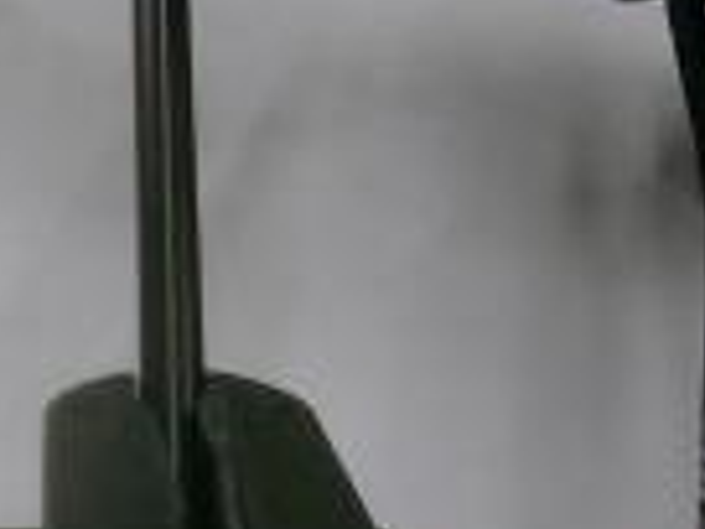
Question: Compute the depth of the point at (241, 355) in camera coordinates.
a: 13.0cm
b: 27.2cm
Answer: b

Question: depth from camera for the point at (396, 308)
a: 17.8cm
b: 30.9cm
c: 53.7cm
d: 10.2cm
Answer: b

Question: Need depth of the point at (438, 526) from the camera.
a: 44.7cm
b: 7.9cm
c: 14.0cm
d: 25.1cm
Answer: d

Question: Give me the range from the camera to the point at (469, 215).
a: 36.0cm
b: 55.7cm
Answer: a

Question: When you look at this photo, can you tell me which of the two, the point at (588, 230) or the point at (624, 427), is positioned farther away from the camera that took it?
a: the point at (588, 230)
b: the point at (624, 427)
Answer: a

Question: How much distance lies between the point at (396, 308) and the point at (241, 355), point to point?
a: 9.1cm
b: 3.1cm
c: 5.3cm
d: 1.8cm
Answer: c

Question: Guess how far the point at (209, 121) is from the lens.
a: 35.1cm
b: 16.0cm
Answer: a

